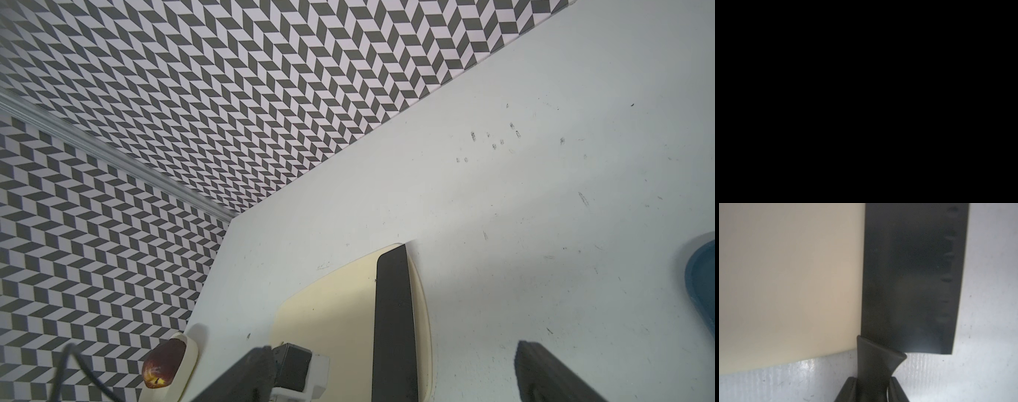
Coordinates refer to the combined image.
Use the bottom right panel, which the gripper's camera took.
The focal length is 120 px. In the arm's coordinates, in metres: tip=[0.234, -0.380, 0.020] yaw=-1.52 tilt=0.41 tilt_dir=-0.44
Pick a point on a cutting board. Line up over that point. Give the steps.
Cutting board: pixel (764, 277)
Going straight down, the gripper lands at: (858, 373)
Offset right in the picture ≈ -0.059 m
Offset up in the picture ≈ 0.068 m
Picture right, in the arm's axes = (cos(yaw), sin(yaw)) = (cos(-1.52), sin(-1.52)) = (0.051, -0.999)
Picture up, in the arm's axes = (-sin(yaw), cos(yaw)) = (0.999, 0.051)
Move = offset right * picture right + offset up * picture up = -0.059 * (0.051, -0.999) + 0.068 * (0.999, 0.051) = (0.065, 0.062) m
Target = tip + move = (0.234, -0.380) + (0.065, 0.062) = (0.299, -0.318) m
Length of the move = sqrt(0.065^2 + 0.062^2) = 0.090 m
Lined up to begin with (within 0.02 m)? 0.090 >= 0.02, so no
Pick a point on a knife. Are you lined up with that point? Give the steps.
Knife: pixel (912, 272)
Going straight down, the gripper lands at: (858, 373)
Offset right in the picture ≈ 0.040 m
Offset up in the picture ≈ 0.072 m
Picture right, in the arm's axes = (cos(yaw), sin(yaw)) = (cos(-1.52), sin(-1.52)) = (0.051, -0.999)
Picture up, in the arm's axes = (-sin(yaw), cos(yaw)) = (0.999, 0.051)
Move = offset right * picture right + offset up * picture up = 0.040 * (0.051, -0.999) + 0.072 * (0.999, 0.051) = (0.074, -0.036) m
Target = tip + move = (0.234, -0.380) + (0.074, -0.036) = (0.308, -0.416) m
Length of the move = sqrt(0.074^2 + (-0.036)^2) = 0.082 m
Lined up (within 0.02 m)? 0.082 >= 0.02, so no
